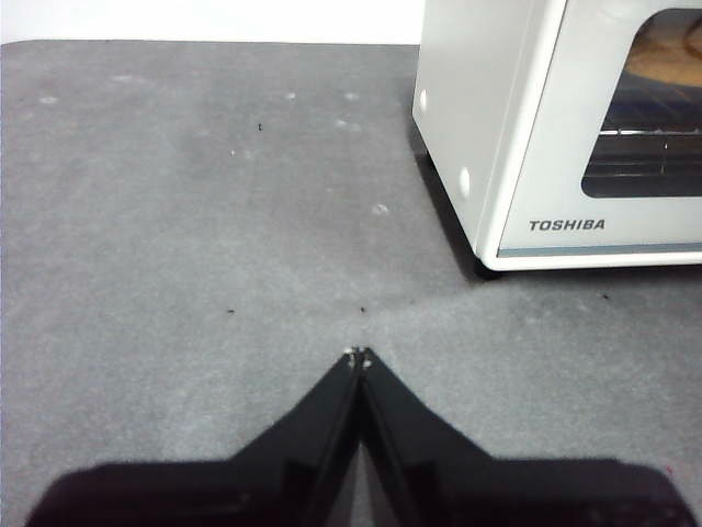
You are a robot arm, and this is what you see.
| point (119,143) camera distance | 42.2 cm |
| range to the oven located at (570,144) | 22.4 cm |
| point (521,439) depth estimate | 22.0 cm |
